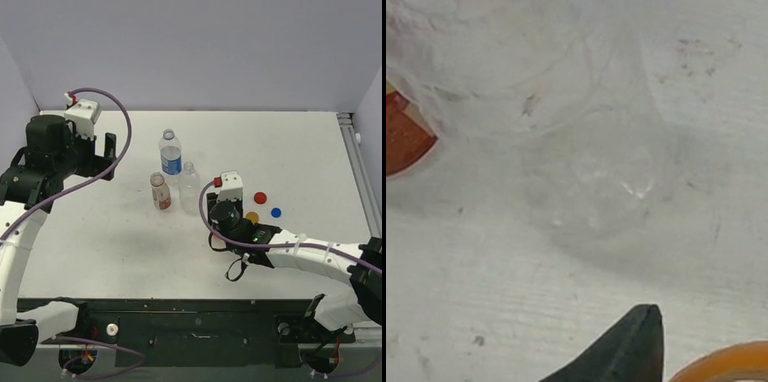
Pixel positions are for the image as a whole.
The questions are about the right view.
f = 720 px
Estimate the distance between the camera and the spot at (586, 200). I need it in mm.
266 millimetres
The spot at (666, 43) or the spot at (583, 47), which one's closer?
The spot at (583, 47)
Camera-to-spot at (501, 230) range in mm?
291 millimetres
Along the viewing direction, how far away is the spot at (454, 341) in mm?
280 millimetres
How far off is the spot at (714, 253) from whoever took this picture in mm?
266 millimetres
Distance between the spot at (454, 341) and the spot at (583, 47) please
I need it in mm.
142 millimetres
